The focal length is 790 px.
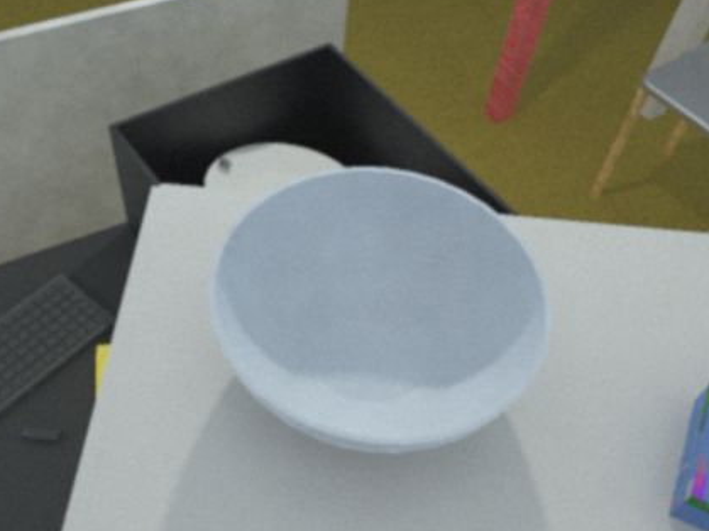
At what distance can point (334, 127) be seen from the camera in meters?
1.42

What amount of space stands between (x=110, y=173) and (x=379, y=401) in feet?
4.29

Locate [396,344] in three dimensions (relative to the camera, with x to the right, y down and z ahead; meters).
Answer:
(0.026, 0.048, 0.477)

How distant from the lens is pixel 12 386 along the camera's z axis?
1093 mm

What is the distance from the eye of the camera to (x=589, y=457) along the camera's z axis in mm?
446

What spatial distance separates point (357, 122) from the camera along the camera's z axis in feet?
4.41

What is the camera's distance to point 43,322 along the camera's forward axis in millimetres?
1164

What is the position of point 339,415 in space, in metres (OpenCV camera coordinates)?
(-0.009, 0.084, 0.439)

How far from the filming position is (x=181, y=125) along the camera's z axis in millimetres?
1230

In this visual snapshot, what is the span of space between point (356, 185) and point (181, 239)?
122mm

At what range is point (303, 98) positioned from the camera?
1367 mm

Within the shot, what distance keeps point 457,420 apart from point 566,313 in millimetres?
128

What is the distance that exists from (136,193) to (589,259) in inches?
32.04

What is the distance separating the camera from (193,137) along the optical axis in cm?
126.3
